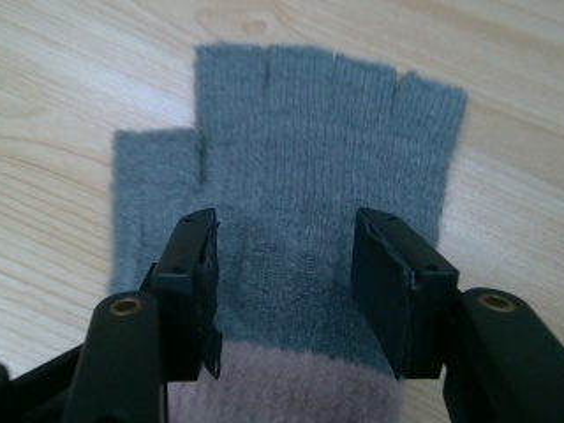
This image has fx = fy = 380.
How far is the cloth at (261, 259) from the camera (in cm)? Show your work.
Actual size ≈ 12.8 cm
Edge pixels: (232, 401), (305, 49)
Size in the image = √((305 − 232)² + (401 − 49)²) = 359 px
Depth = focal length × actual size ÷ size in the image = 380 × 12.8 ÷ 359 = 13.5 cm
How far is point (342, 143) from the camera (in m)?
0.14
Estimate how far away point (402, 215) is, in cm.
12.9
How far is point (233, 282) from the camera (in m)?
0.11
